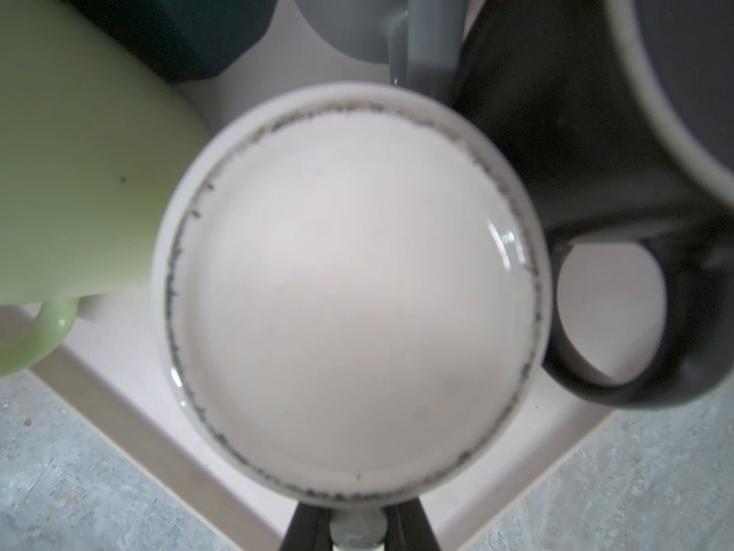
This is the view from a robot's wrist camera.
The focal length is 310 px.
distance camera the spot at pixel <274, 305> The depth is 5.9 centimetres.
I'd like to know which is nearer the camera: the spot at pixel <8, 486> or the spot at pixel <131, 273>. The spot at pixel <131, 273> is in front.
Work out how far the spot at pixel <87, 105> is from the camera's viewpoint. It's about 7.1 centimetres away.
